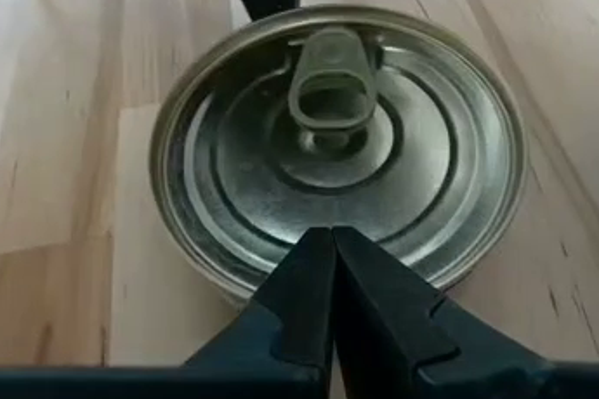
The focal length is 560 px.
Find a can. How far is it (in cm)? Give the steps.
Position in the image: (337, 124)
Opposite edges: (149, 160), (523, 138)
Size in the image = sqrt((523 - 149)^2 + (160 - 138)^2) = 375 px
True size ≈ 8.3 cm
Depth = focal length * true size / size in the image = 560 * 8.3 / 375 = 12.4 cm
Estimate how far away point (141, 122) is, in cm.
19.6
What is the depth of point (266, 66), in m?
0.138
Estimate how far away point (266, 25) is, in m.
0.139
